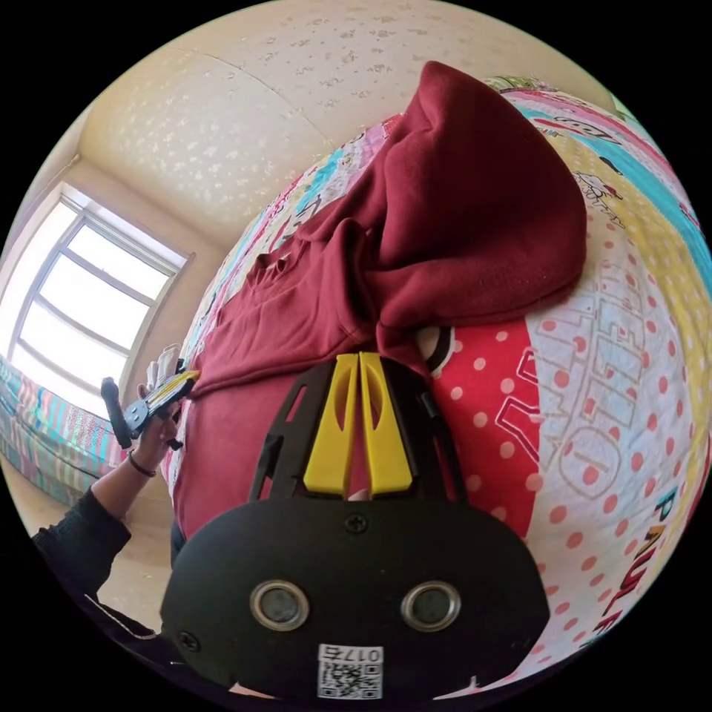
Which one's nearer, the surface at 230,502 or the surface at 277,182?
The surface at 230,502
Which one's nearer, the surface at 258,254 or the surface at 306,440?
The surface at 306,440
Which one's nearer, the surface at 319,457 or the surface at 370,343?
The surface at 319,457
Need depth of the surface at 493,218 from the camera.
8.9 cm
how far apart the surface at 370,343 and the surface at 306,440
8.8 cm
